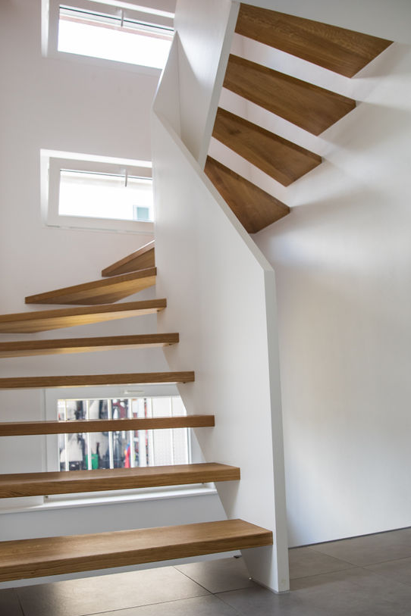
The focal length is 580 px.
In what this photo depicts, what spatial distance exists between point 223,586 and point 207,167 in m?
2.78

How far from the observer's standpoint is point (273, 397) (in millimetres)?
2063

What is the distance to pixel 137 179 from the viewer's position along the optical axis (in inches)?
185

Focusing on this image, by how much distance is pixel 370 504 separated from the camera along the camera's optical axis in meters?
3.34

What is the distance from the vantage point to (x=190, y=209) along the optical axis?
303 cm

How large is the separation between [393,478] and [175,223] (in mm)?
1840

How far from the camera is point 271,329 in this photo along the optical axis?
2097 millimetres

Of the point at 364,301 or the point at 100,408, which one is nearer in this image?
the point at 364,301

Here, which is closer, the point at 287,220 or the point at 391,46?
the point at 391,46

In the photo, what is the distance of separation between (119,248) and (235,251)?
216 cm

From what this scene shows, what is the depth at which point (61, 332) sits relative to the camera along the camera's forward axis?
4134 mm

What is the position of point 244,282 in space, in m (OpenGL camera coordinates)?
(0.15, 0.10, -2.29)

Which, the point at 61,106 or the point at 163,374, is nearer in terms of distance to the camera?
the point at 163,374

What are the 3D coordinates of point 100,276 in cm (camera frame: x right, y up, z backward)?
(-77, 23, -428)

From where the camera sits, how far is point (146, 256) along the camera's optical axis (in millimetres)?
3931

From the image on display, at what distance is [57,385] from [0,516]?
1422 millimetres

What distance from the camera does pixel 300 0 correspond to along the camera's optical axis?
2.74 metres

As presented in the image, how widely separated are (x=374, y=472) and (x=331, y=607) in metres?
1.61

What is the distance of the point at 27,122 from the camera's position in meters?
4.26

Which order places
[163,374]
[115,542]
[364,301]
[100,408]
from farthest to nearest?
[100,408] > [364,301] > [163,374] > [115,542]

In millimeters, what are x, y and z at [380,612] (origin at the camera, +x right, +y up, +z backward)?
(532, -928, -1759)

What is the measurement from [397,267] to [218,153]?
214 cm

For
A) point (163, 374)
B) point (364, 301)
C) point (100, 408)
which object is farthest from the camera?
point (100, 408)
